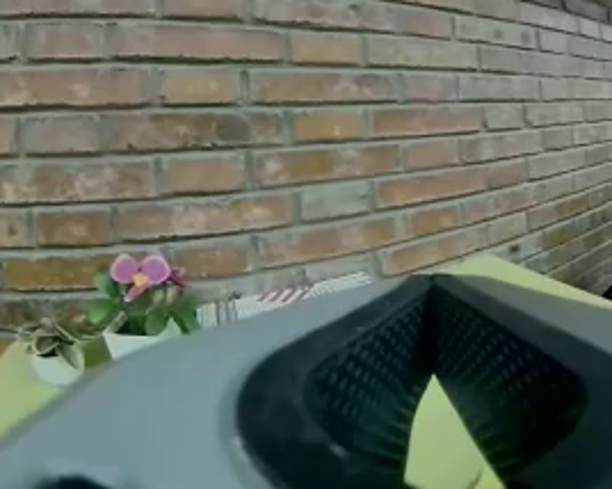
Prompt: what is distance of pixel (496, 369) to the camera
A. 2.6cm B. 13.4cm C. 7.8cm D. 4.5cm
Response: C. 7.8cm

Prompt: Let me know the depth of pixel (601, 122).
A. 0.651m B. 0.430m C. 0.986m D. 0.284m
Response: A. 0.651m

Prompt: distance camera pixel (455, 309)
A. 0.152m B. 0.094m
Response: B. 0.094m

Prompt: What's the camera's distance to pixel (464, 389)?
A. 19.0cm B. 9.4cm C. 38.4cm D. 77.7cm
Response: B. 9.4cm

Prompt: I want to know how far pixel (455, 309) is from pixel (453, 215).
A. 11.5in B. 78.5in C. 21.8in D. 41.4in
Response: C. 21.8in

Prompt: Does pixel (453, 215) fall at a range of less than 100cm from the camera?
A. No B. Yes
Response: B. Yes

